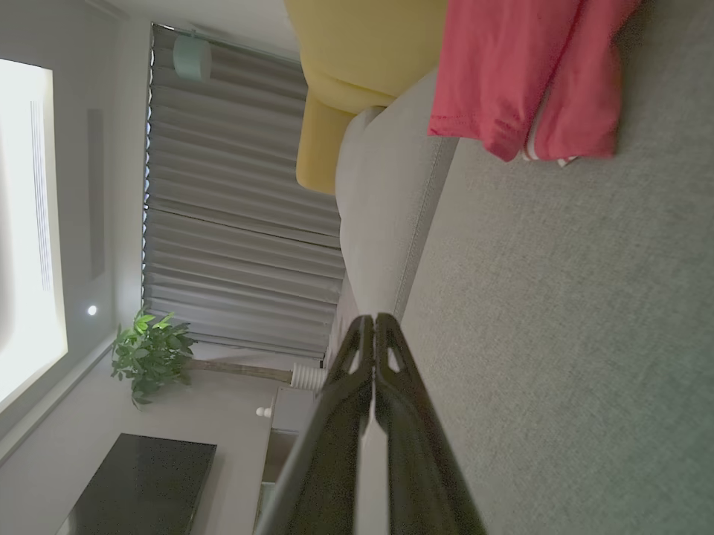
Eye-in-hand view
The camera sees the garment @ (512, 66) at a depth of 0.6 ft.
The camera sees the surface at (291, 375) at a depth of 11.5 ft.
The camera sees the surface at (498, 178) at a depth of 0.8 ft.
